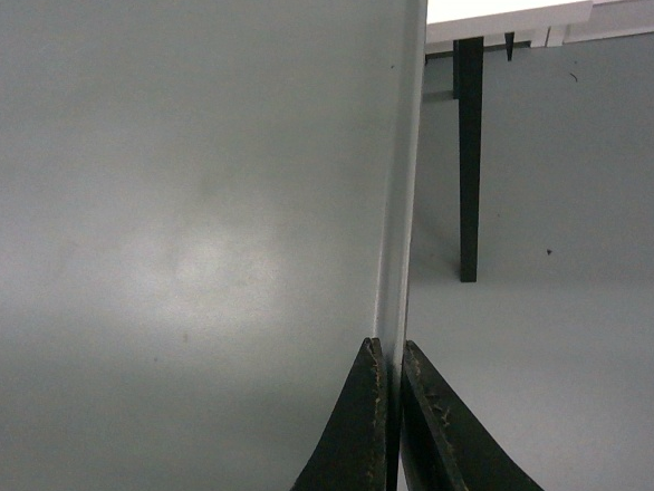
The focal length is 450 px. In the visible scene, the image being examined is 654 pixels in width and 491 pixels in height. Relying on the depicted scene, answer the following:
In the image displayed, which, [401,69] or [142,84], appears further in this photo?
[142,84]

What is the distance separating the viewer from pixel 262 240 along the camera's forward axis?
0.411 feet

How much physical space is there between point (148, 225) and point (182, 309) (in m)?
0.031

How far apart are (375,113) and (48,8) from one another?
0.155m

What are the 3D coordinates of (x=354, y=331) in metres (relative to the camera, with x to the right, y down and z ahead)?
(0.007, 0.022, 0.112)

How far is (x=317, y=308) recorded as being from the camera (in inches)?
4.53

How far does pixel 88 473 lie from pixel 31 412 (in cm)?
2.6

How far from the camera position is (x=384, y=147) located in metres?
0.127

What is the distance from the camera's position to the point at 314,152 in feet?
0.432

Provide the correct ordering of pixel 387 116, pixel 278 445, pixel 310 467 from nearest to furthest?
pixel 310 467 → pixel 278 445 → pixel 387 116

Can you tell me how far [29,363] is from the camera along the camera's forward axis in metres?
0.133

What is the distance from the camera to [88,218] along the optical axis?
14.5 cm

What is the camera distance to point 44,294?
0.140 meters

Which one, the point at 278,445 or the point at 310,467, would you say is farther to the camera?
the point at 278,445

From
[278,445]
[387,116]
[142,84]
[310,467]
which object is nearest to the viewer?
[310,467]

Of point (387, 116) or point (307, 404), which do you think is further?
point (387, 116)

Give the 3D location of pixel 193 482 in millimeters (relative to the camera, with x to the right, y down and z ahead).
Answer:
(-33, 59, 110)

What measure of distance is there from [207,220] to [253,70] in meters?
0.054

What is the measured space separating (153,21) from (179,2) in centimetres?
1.2

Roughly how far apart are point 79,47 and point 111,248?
3.56 inches

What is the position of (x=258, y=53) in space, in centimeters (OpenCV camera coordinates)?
(-2.3, -6.4, 15.1)

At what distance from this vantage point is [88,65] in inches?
6.74

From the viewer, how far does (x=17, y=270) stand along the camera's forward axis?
0.146 m
